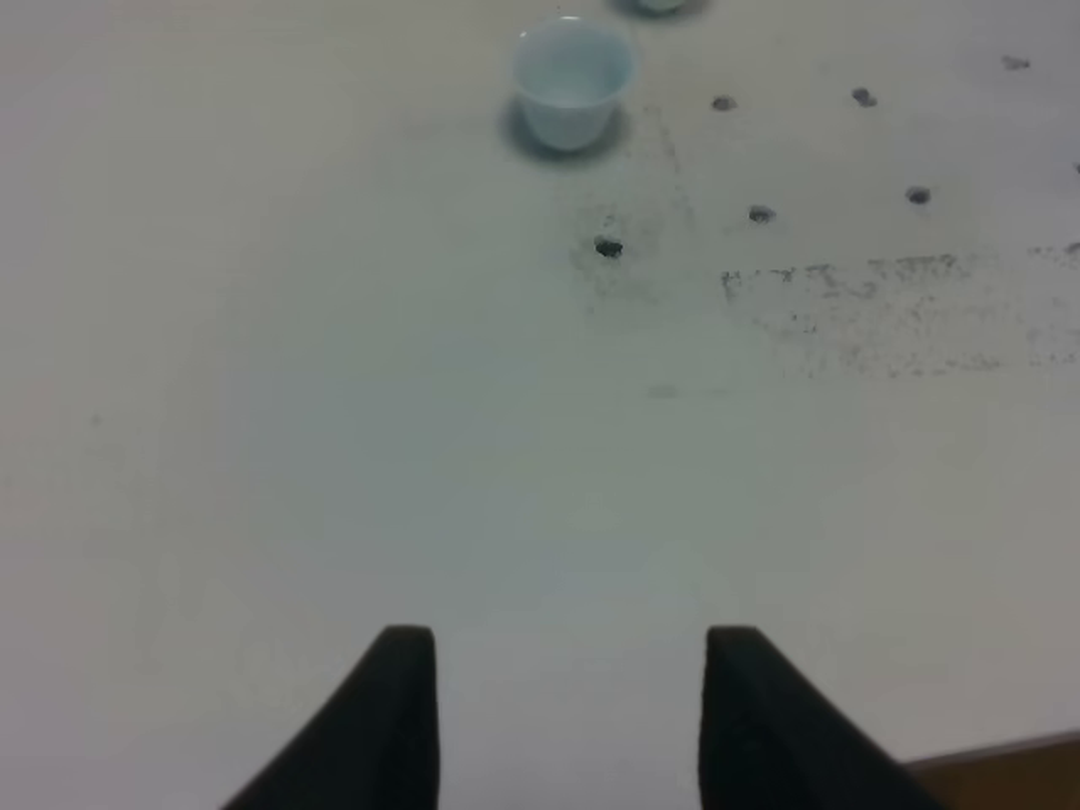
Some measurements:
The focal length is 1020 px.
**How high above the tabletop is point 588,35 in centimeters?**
3.6 centimeters.

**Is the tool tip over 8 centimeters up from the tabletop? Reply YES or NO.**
YES.

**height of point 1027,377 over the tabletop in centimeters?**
0.0 centimeters.

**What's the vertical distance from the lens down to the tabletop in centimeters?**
31.5 centimeters.

